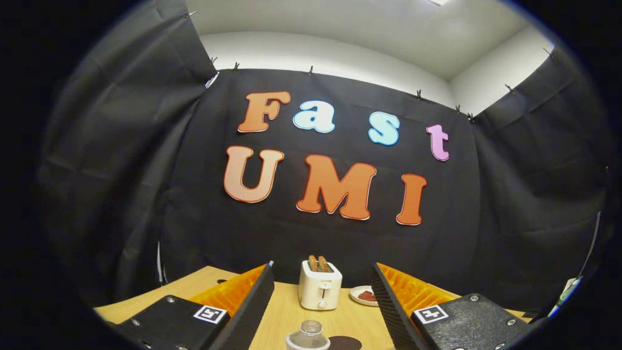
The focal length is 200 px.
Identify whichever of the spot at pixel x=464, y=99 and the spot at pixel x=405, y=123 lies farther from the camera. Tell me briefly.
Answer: Looks like the spot at pixel x=464, y=99.
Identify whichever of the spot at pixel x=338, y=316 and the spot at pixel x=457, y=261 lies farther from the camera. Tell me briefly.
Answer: Looks like the spot at pixel x=457, y=261.
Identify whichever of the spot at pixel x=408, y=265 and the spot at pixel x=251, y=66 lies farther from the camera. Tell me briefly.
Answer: Looks like the spot at pixel x=251, y=66.
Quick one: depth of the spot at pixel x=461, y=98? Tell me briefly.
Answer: Estimated at 66.3 in.
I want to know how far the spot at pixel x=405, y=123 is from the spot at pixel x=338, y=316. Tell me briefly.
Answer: Best guess: 44.6 in.
